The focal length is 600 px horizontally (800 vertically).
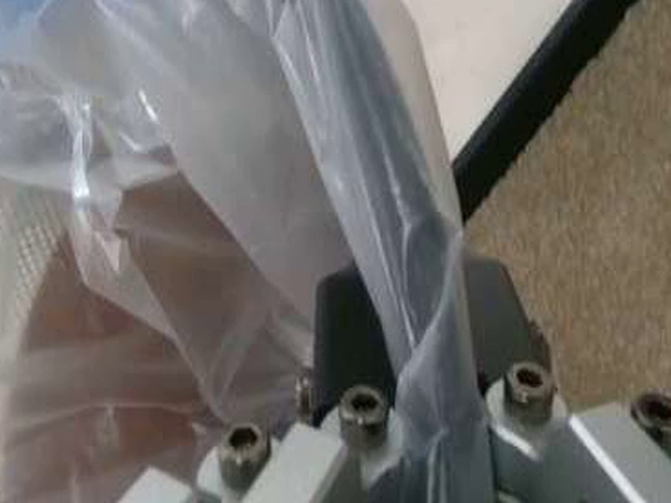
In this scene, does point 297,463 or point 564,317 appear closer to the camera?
point 297,463

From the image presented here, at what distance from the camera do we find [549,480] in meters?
0.085

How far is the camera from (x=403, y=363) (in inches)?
3.94

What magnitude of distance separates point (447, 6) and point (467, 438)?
39.3cm

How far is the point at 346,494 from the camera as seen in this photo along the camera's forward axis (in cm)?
8.2

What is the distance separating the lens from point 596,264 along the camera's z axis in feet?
1.509

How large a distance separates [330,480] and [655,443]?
0.045 meters

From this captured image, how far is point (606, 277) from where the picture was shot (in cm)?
45.1

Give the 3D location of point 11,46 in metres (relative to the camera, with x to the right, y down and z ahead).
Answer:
(-0.086, -0.041, 0.156)

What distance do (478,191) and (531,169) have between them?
1.88 inches

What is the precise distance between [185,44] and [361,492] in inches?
3.38

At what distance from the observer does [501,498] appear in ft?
0.297

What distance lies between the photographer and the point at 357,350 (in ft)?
0.353

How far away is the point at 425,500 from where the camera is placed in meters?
0.092

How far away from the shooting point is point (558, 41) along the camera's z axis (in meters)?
0.486

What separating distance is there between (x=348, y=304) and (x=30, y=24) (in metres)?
0.104

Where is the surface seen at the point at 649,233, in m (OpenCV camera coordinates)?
(0.231, -0.010, 0.436)

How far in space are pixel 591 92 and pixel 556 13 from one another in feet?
0.195

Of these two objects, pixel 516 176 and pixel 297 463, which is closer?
pixel 297 463

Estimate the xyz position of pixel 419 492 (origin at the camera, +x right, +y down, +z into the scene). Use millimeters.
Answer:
(13, 28, 92)
